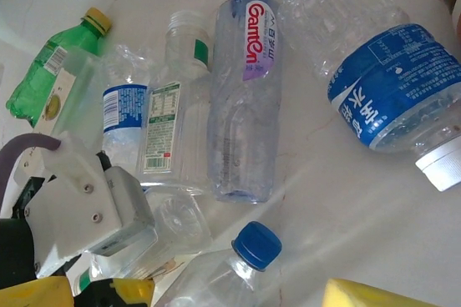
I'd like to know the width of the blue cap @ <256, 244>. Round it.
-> 1 in.
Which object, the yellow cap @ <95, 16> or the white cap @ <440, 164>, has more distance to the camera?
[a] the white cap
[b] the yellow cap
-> [b] the yellow cap
